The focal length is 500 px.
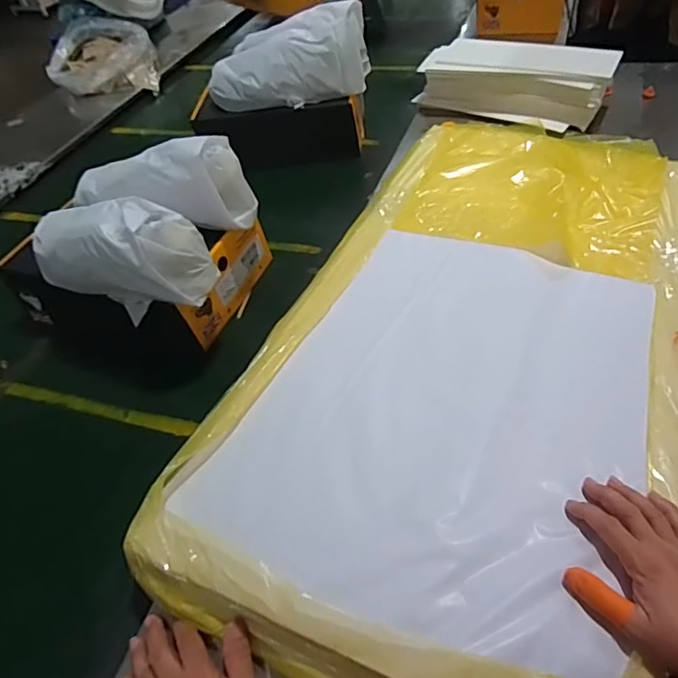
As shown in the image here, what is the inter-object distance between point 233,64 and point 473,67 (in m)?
0.459

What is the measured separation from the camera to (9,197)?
1161 mm

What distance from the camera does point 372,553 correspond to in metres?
0.432

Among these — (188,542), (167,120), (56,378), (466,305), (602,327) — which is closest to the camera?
(188,542)

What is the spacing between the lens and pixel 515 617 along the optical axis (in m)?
0.381

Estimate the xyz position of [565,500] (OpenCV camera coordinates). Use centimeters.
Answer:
(20.7, 14.6, 43.3)

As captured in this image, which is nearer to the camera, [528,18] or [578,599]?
[578,599]

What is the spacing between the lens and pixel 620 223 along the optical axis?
66.3 centimetres

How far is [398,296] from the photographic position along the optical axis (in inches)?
24.38

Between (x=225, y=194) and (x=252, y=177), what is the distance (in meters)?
0.406

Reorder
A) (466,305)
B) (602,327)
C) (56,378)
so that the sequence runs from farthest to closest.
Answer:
(56,378) → (466,305) → (602,327)

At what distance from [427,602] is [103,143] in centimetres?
127.8

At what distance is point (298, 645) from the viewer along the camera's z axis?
1.333ft

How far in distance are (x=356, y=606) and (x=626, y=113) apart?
1065 millimetres

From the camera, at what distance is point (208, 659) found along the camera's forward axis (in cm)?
43.2

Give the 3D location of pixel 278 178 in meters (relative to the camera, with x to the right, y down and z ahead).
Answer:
(-0.117, -0.335, 1.078)

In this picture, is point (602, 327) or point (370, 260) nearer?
point (602, 327)

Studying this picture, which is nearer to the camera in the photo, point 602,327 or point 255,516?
point 255,516

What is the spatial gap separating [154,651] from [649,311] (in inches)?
23.83

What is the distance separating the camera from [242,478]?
49.6cm

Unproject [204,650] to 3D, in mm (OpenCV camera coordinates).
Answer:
(-109, 262, 441)

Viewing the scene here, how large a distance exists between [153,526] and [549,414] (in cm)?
38.7

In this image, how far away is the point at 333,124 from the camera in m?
1.025
